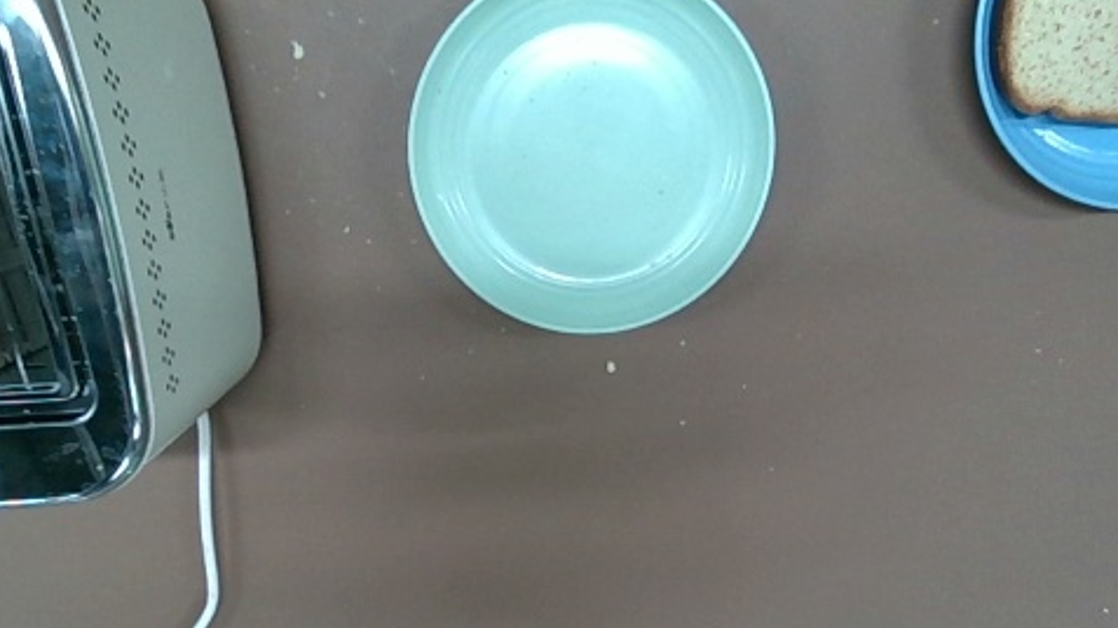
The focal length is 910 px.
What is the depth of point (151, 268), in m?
0.400
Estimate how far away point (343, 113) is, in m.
0.516
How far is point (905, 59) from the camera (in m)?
0.496
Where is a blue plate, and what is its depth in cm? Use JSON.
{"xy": [1100, 165], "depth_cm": 49.7}
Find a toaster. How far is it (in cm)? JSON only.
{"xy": [26, 55], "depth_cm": 33.8}
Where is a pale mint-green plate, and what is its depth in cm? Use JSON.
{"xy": [589, 118], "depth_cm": 50.6}
